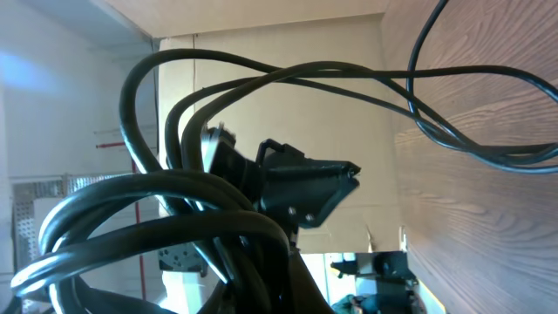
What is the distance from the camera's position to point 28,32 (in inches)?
109.72

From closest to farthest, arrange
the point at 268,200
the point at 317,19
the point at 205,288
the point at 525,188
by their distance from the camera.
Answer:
the point at 268,200 < the point at 205,288 < the point at 525,188 < the point at 317,19

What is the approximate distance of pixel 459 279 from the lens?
0.557 m

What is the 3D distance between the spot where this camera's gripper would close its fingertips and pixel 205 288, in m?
0.283

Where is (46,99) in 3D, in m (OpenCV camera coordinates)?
(-2.321, -0.562, 2.829)

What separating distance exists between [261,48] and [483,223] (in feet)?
2.701

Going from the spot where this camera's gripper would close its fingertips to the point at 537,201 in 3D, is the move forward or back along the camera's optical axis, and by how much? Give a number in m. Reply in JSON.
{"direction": "forward", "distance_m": 0.250}

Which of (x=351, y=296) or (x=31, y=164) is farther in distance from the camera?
(x=351, y=296)

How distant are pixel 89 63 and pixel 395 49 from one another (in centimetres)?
381.5

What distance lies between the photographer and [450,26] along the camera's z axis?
0.502m

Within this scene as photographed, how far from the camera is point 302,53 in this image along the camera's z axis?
96.8cm

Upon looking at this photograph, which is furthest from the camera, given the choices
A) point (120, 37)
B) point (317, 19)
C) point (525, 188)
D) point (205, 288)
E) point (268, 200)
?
point (120, 37)

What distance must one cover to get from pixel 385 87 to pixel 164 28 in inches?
29.20

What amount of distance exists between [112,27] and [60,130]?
1.340 metres

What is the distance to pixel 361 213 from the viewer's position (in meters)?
0.921

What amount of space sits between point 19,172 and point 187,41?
2.445 metres

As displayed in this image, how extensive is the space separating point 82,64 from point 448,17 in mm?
3945

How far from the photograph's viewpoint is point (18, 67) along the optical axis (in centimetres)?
263.8

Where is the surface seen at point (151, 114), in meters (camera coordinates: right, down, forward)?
(-1.647, -0.536, 3.702)

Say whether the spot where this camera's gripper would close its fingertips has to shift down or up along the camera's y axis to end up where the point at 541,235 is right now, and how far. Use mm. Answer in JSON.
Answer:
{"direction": "down", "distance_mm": 62}

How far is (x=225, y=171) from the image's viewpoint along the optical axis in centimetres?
23.2

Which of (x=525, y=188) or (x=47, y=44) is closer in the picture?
(x=525, y=188)

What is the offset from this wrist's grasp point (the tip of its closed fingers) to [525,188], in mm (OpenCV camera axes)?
(320, 8, 267)

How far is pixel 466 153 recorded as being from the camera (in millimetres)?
495

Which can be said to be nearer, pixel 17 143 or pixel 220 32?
pixel 220 32

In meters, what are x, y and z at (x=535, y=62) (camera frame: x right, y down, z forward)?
(0.301, -0.108, 0.327)

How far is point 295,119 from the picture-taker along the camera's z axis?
3.186ft
